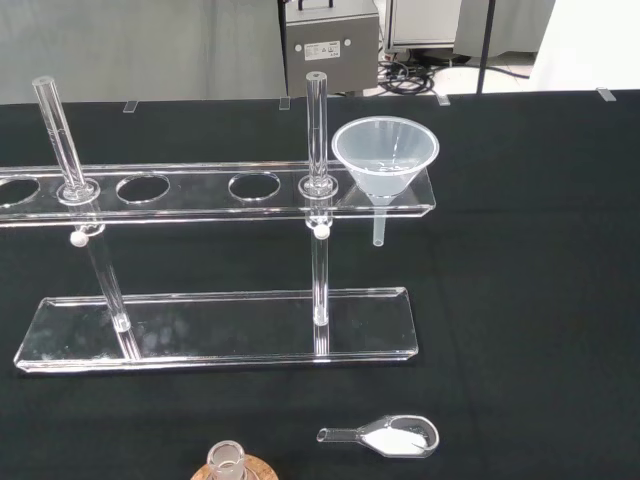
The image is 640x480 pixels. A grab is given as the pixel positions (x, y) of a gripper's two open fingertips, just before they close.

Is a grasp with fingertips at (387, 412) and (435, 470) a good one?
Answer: Yes

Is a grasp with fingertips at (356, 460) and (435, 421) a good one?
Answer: Yes

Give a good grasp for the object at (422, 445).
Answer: [[391, 414], [395, 471]]

